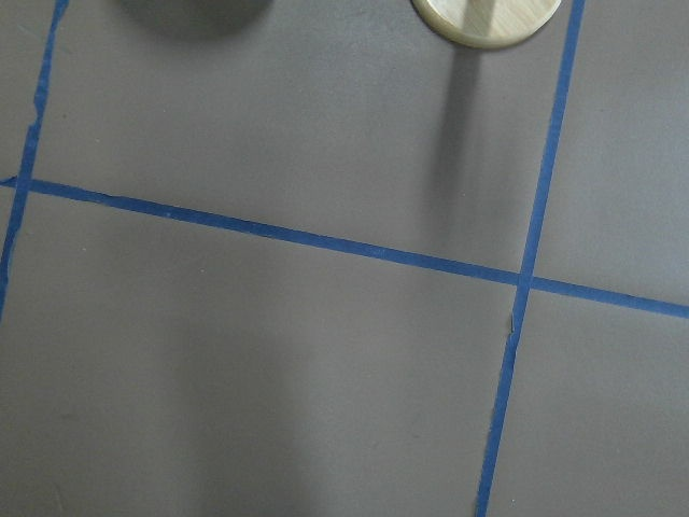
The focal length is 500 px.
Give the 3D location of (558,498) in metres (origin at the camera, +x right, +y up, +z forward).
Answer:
(0.173, -0.197, 0.405)

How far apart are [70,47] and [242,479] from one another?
36.1cm

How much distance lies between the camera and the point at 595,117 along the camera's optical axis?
0.404m

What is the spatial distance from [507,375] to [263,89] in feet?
0.981

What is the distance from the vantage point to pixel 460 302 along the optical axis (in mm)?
399

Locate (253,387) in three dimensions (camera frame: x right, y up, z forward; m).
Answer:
(-0.073, -0.102, 0.391)

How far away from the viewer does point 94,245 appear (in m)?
0.384

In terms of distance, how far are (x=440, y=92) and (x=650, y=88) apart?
0.570 ft

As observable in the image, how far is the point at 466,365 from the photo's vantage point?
40.0 cm

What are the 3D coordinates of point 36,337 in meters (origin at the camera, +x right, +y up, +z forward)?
(-0.239, -0.062, 0.383)

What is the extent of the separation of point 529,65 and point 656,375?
0.274 m

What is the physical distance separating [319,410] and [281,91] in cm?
25.4

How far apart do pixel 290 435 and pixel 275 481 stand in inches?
1.51

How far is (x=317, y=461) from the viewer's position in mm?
394

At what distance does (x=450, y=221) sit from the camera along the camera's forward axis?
0.398 metres

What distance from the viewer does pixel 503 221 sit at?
1.313 ft

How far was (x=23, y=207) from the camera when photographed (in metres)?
0.381

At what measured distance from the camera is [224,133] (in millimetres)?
388
